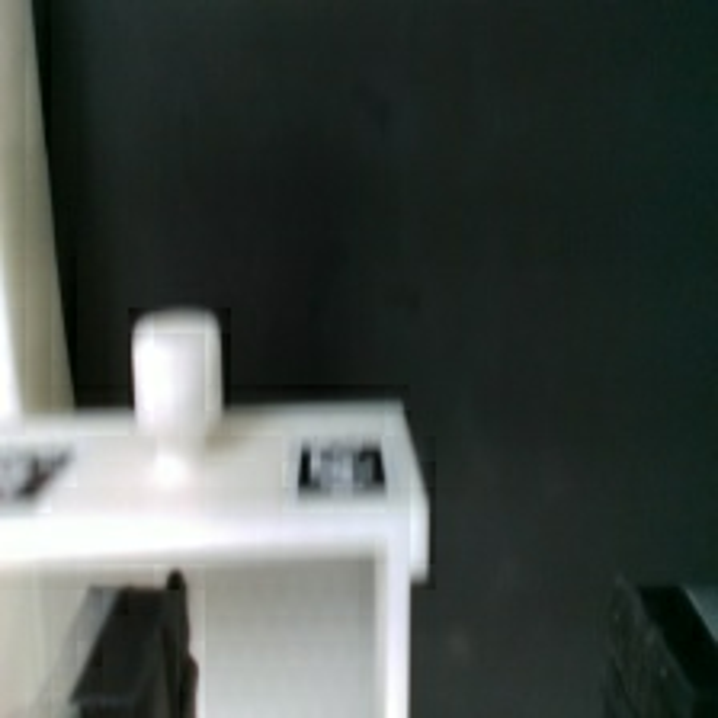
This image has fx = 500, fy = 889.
What's the distance from my viewpoint to the spot at (360, 367)? Reply in plain English.
Somewhere near 7.4 inches.
What's the range from the camera to the spot at (232, 133)? Reply in plain English.
Close to 6.8 inches.
Looking at this photo, would you say the spot at (597, 501) is nearer to the camera than the spot at (149, 168)? Answer yes or no.
No.
